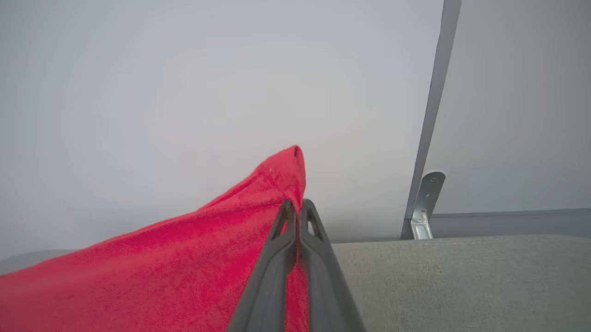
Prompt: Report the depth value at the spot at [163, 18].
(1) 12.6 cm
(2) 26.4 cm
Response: (2)

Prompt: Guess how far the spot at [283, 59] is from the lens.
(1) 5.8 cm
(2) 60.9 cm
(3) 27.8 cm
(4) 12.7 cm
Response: (3)

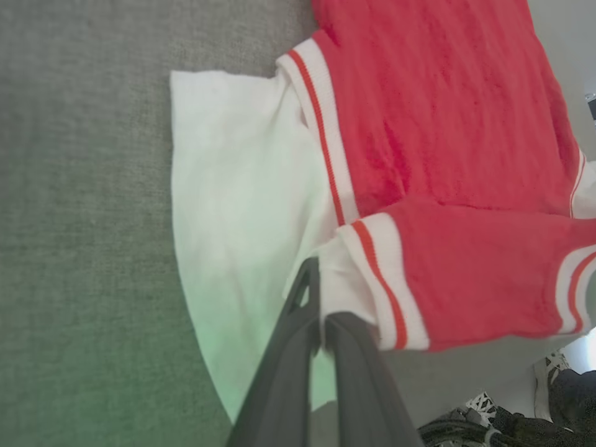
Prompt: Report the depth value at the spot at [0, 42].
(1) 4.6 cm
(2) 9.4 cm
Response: (2)

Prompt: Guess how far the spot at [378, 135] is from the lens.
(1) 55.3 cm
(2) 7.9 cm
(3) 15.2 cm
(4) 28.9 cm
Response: (3)

